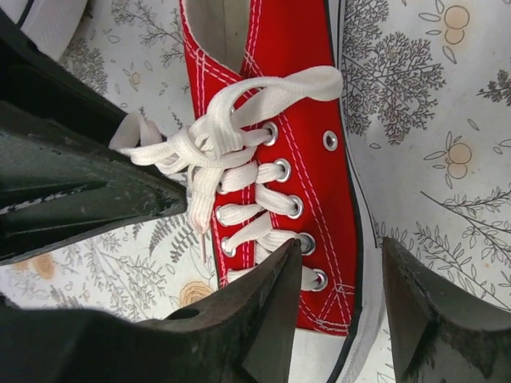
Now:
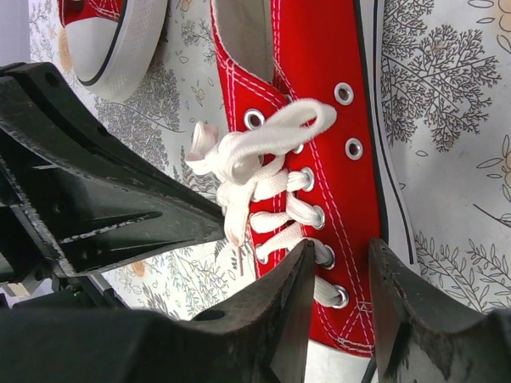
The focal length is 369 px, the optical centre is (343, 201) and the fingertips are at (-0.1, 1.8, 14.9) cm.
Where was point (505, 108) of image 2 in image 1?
[449, 108]
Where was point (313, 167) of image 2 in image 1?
[290, 157]
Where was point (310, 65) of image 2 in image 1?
[282, 59]
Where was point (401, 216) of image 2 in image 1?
[364, 203]
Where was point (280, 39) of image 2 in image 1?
[258, 32]
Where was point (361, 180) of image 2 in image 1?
[335, 169]
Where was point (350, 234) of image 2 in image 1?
[327, 220]
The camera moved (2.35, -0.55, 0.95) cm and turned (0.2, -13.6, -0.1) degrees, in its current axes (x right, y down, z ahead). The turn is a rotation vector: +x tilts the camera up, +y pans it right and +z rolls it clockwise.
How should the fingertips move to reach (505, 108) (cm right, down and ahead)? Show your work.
Match in image 1: (449, 108)
Lens distortion: small
Without the rotation = (449, 108) rotated by (-0.2, 13.6, 0.1) degrees = (553, 100)
Shift in x = 553 − 505 = 48 px
Pixels from centre = 553 − 343 = 210 px
Depth = (focal length × move right − pixels from centre × move ahead) ÷ shift = (369 × 2.35 − 210 × 0.95) ÷ 48 = (867.15 − 199.5) ÷ 48 = 667.65 ÷ 48 = 13.9 cm
Right of the camera = (x − centre x) × depth ÷ focal length = (505 − 343) × 13.9 ÷ 369 = 6.1 cm
Down from the camera = (y − centre y) × depth ÷ focal length = (108 − 201) × 13.9 ÷ 369 = -3.5 cm
From the fingertips = (right, down, depth) − fingertips = (6.1, -3.5, 13.9) − (-0.1, 1.8, 14.9) = (6.2, -5.3, -1.0) cm
If I closed now, would that point be between the fingertips? no
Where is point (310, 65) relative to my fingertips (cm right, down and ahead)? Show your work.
Match in image 1: (282, 59)
Lens distortion: small
Without the rotation = (282, 59) rotated by (-0.2, 13.6, 0.1) degrees = (370, 62)
Shift in x = 370 − 310 = 60 px
Pixels from centre = 370 − 343 = 27 px
Depth = (focal length × move right − pixels from centre × move ahead) ÷ shift = (369 × 2.35 − 27 × 0.95) ÷ 60 = (867.15 − 25.65) ÷ 60 = 841.5 ÷ 60 = 14.0 cm
Right of the camera = (x − centre x) × depth ÷ focal length = (310 − 343) × 14.0 ÷ 369 = -1.3 cm
Down from the camera = (y − centre y) × depth ÷ focal length = (65 − 201) × 14.0 ÷ 369 = -5.2 cm
From the fingertips = (right, down, depth) − fingertips = (-1.3, -5.2, 14.0) − (-0.1, 1.8, 14.9) = (-1.2, -7.0, -0.9) cm
If I closed now, would that point be between the fingertips? no
